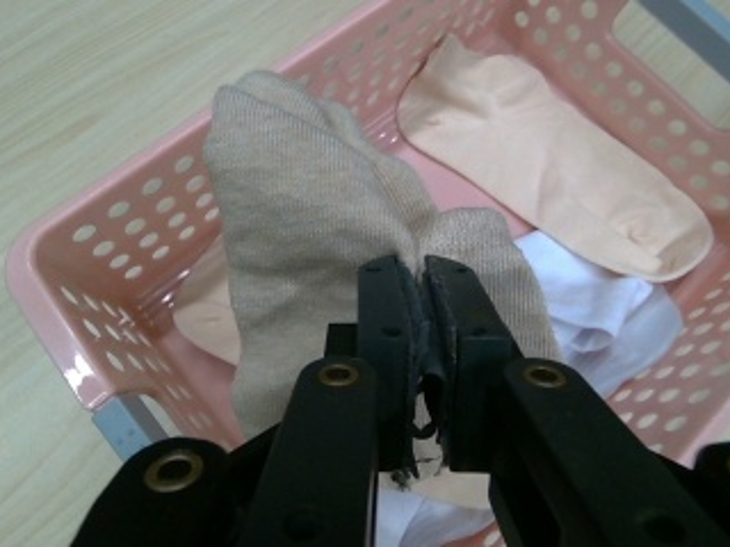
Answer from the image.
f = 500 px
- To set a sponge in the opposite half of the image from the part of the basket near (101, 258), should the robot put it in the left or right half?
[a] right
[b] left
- [a]
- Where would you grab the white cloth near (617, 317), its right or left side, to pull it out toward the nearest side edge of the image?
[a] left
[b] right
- [b]
